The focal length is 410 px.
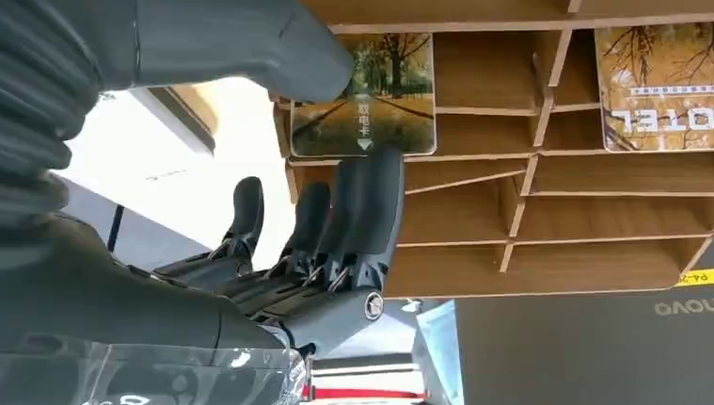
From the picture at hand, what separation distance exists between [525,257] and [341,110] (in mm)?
150

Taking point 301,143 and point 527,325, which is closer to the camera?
point 301,143

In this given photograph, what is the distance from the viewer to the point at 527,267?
234 millimetres

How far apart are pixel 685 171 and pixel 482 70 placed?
114 millimetres

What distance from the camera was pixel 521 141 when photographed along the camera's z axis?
17.9cm

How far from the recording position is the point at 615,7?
14.5 centimetres

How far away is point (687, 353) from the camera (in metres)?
0.276

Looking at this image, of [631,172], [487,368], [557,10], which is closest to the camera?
[557,10]

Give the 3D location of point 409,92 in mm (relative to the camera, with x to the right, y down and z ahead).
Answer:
(19, -40, 151)

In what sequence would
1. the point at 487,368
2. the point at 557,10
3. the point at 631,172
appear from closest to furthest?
the point at 557,10, the point at 631,172, the point at 487,368

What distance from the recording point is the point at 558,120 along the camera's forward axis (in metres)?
0.185

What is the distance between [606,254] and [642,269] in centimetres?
1.9

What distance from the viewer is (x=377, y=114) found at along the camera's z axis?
150 mm

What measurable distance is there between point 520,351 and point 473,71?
229 mm

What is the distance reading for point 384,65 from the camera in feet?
0.492

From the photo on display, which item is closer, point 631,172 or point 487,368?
point 631,172

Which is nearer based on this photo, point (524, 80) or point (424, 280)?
point (524, 80)

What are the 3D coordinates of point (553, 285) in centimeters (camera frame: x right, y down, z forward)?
(11.0, 4.7, 22.8)

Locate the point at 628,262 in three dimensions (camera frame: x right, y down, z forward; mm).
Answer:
(153, 34, 230)

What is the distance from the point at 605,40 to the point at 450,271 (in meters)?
0.135

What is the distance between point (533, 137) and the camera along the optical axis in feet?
0.577

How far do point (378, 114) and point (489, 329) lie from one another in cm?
24.3

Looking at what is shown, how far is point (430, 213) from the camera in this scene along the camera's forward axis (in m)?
0.218
